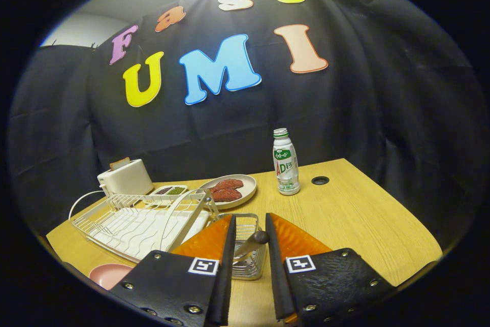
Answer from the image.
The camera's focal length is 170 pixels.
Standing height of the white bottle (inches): 8
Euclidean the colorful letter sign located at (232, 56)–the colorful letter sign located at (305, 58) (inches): 12
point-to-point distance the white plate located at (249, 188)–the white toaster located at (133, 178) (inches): 18
